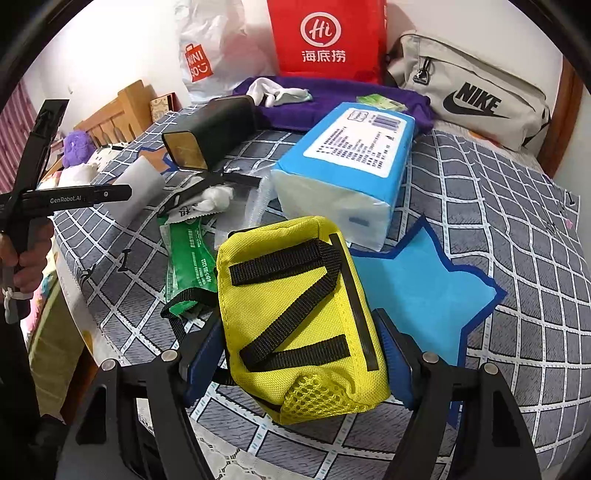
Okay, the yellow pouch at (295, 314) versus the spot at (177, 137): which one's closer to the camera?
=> the yellow pouch at (295, 314)
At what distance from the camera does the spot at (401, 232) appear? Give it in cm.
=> about 18.0 centimetres
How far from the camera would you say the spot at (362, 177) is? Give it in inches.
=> about 5.5 inches
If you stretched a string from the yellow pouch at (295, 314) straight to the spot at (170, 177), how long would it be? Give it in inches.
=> about 11.1 inches
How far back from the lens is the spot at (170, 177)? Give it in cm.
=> about 27.0 centimetres
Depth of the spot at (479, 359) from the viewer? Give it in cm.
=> about 10.7 centimetres
